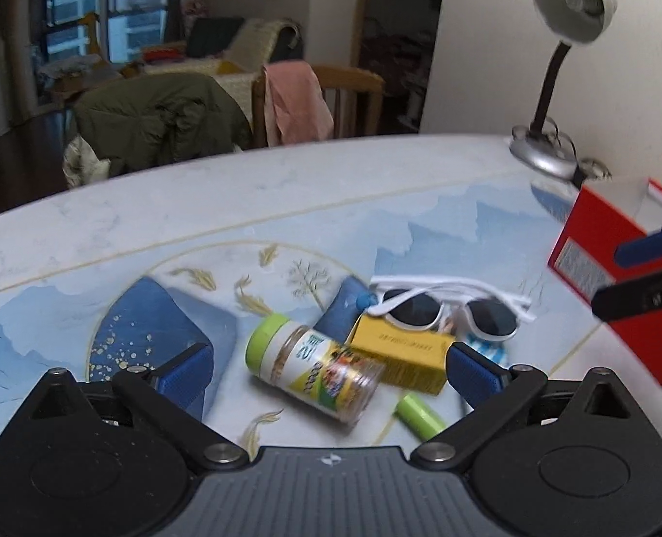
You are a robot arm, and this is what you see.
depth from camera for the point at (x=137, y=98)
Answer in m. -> 0.918 meters
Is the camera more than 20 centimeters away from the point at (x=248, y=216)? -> yes
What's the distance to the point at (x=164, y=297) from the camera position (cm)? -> 29.4 centimeters
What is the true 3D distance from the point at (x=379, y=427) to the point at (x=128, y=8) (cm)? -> 492.8 centimeters
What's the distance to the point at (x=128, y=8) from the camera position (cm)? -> 302.1 centimeters
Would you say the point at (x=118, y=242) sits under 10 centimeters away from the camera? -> no
